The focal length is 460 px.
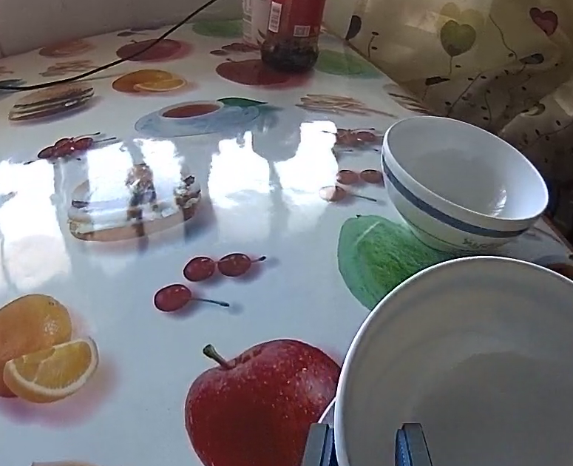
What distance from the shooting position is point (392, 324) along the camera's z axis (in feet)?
0.43

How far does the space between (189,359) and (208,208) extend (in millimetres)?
116

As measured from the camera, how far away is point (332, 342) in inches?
9.12

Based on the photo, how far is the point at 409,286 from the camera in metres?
0.13

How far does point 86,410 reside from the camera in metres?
0.19

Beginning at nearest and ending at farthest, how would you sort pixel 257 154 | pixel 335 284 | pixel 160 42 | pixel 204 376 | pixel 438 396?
1. pixel 438 396
2. pixel 204 376
3. pixel 335 284
4. pixel 257 154
5. pixel 160 42

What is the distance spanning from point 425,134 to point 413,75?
0.36m

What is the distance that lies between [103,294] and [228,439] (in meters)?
0.11

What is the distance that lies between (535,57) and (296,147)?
0.45 metres

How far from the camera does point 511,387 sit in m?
0.14

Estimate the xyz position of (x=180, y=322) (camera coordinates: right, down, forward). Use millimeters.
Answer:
(-57, 45, 234)

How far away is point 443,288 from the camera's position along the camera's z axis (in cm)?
13.8

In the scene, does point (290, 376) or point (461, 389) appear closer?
point (461, 389)

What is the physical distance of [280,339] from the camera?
231 millimetres

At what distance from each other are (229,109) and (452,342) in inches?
12.98

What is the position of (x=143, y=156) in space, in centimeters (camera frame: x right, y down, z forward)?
(-11.4, -6.3, 34.5)

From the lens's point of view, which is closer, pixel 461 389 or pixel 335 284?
pixel 461 389

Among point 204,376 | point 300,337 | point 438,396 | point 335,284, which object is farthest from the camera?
point 335,284

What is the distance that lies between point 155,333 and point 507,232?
202mm

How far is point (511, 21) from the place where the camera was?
565mm

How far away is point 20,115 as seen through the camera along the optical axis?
39.7 cm

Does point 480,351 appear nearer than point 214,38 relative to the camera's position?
Yes

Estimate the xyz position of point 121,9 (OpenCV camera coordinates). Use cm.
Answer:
(-24.8, -33.2, 57.8)
